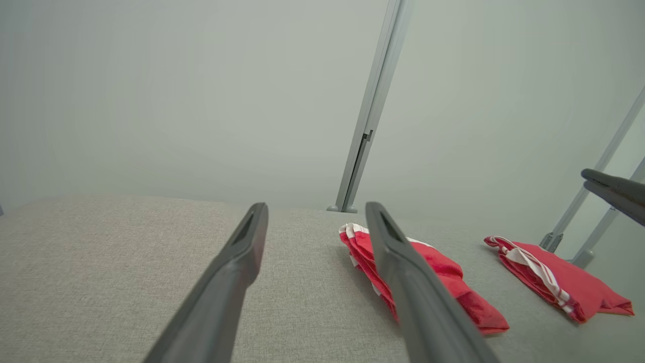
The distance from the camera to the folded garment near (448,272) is 33.2 cm.
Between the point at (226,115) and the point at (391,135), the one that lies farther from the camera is the point at (391,135).
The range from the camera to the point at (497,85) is 76.1 cm.
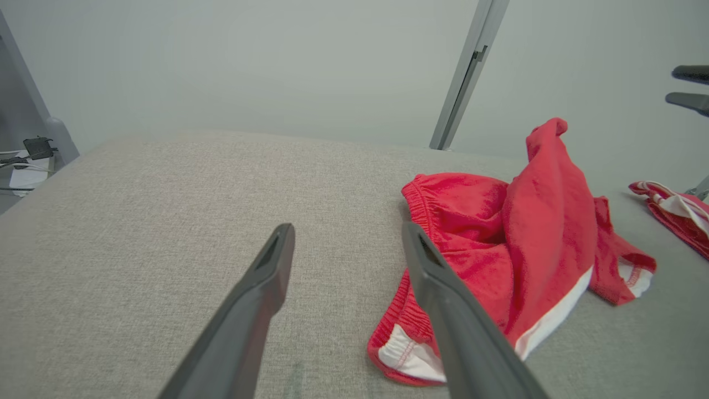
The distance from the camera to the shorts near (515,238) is 20.0 cm.
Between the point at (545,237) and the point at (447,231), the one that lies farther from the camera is the point at (447,231).
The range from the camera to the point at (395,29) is 58.0 cm.
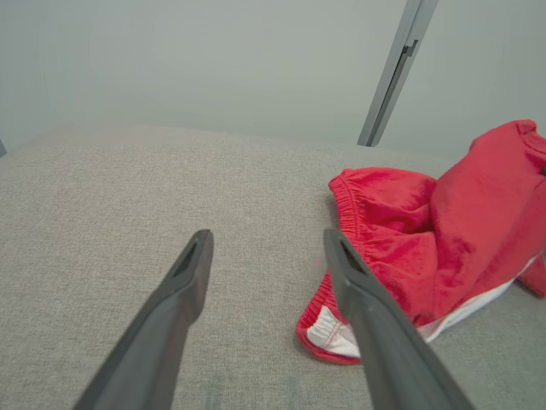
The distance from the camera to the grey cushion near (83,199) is 27.6 cm.
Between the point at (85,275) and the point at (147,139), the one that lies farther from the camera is the point at (147,139).
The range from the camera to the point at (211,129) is 72.3 cm.
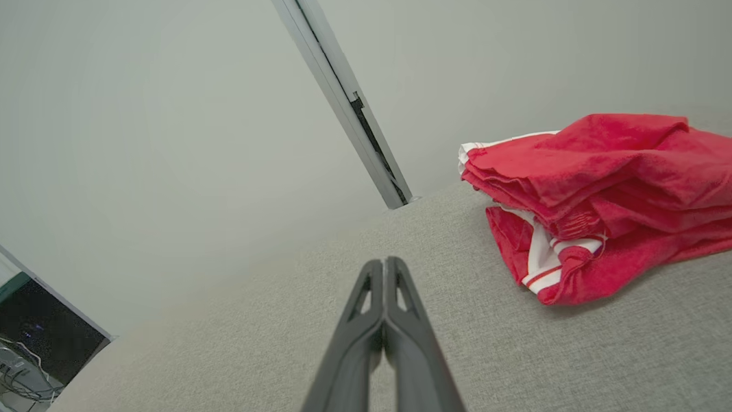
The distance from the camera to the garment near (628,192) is 20.0 cm.
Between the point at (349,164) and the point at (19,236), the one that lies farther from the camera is the point at (19,236).
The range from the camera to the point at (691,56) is 61.7 cm.
